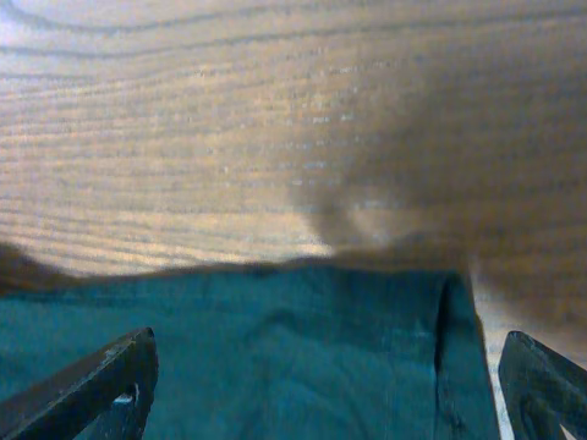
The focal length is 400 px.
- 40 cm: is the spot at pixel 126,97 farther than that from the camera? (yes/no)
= No.
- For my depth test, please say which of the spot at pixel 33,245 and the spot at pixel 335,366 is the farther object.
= spot at pixel 33,245
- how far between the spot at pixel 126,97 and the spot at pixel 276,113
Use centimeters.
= 7.9
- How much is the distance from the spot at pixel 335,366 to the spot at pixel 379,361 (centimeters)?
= 1.6
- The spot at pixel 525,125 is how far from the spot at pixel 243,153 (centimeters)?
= 10.0
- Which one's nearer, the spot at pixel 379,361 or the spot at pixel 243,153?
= spot at pixel 379,361
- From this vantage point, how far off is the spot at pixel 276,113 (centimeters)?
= 15.2
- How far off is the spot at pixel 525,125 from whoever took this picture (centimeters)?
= 11.4
